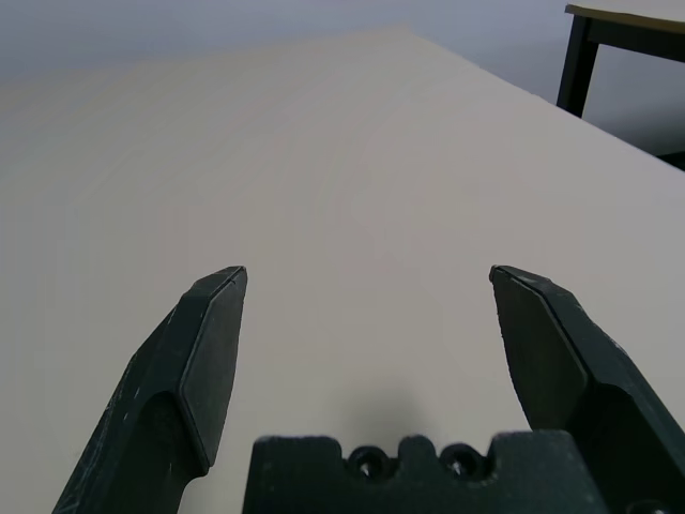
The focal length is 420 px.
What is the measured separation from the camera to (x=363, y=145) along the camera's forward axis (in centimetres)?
38.8

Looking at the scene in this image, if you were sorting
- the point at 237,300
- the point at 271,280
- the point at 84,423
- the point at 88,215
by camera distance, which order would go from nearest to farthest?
1. the point at 237,300
2. the point at 84,423
3. the point at 271,280
4. the point at 88,215

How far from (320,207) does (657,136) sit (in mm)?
2038

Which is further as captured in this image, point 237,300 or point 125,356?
point 125,356

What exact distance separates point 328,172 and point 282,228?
0.088 m

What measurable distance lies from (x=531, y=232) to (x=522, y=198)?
0.042m

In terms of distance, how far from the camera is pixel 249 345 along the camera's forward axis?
20.0 cm

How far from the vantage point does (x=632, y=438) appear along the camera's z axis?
0.238 feet

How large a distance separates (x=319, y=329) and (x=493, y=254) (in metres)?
0.109

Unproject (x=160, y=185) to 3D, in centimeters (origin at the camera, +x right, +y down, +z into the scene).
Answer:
(-15.1, -6.0, 36.2)

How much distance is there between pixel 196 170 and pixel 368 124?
0.177 metres

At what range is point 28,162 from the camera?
454 millimetres

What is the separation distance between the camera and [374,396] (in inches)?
6.63

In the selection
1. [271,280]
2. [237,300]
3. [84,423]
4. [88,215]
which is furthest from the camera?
[88,215]

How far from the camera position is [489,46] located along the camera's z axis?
1.389 metres

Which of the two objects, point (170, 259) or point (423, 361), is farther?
point (170, 259)

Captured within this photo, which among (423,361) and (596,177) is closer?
(423,361)

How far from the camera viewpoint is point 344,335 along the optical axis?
197 millimetres

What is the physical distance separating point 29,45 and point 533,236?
102.8 cm

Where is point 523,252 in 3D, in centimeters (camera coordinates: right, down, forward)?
(10.6, -0.2, 23.6)

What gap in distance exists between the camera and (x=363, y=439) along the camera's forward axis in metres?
0.154

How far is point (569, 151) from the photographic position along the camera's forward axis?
0.334 meters

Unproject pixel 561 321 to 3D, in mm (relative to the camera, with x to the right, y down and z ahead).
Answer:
(48, 14, 89)
